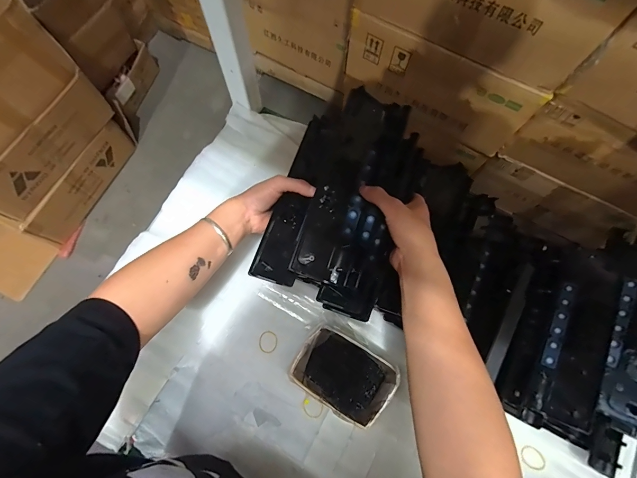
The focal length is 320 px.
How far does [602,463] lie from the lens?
455mm

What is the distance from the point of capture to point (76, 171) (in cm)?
123.3

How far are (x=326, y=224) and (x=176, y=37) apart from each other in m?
1.765

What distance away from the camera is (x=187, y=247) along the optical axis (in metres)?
0.379

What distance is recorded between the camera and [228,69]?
1.660 ft

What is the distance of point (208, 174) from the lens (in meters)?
0.566

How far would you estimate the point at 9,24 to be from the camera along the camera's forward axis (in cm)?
85.1

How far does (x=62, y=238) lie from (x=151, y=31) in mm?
1090

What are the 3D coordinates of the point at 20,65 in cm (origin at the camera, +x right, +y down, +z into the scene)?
(-84.5, -49.1, 91.3)

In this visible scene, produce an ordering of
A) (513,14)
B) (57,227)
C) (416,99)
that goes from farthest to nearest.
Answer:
1. (57,227)
2. (416,99)
3. (513,14)

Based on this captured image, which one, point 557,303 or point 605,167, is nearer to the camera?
point 557,303

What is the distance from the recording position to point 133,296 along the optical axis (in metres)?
0.332

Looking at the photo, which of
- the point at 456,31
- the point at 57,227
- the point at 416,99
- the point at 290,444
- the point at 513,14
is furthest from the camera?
the point at 57,227

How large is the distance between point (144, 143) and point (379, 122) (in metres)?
1.343

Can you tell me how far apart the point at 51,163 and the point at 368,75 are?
3.653 ft

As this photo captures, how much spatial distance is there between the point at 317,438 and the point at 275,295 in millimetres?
214

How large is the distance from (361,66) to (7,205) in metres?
1.231

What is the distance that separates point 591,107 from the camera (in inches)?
30.48

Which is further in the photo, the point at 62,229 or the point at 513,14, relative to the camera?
the point at 62,229

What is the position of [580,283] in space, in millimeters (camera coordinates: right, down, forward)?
(372, 63, 458)

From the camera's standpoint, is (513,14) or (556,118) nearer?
(513,14)

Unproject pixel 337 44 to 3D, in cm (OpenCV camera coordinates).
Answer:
(7.1, -73.9, 122.5)

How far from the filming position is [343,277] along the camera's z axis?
38.0 centimetres
